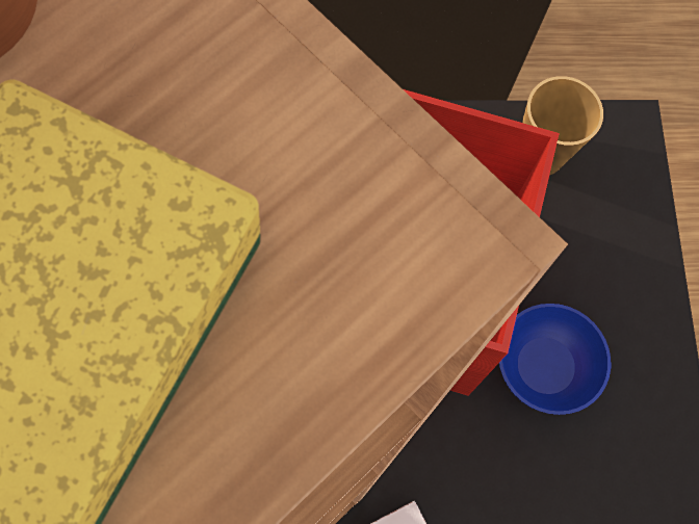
Operator: What distance separates the bowl at pixel column 555, row 360 from the camera, in metres?
Robot: around 0.929 m
Operator: depth of the spot at column 559, row 324
(Unit: metres)
Robot: around 0.930 m
Operator: how about the spot at column 560, row 164, is it farther than 0.4 m from the camera
Robot: yes
Operator: What's the distance to the cup at pixel column 565, row 114 from the camera position, in metres?
Robot: around 0.971 m
Operator: Please compare the spot at column 623, row 403 and the spot at column 228, row 152 and say which is nearer to the camera.
Robot: the spot at column 228, row 152
Operator: The spot at column 24, row 56 nearer to the lens than the spot at column 379, row 57?
Robot: yes
Operator: Could you estimate how far the spot at column 516, row 93 is from the camera, in metres?
Robot: around 2.087 m
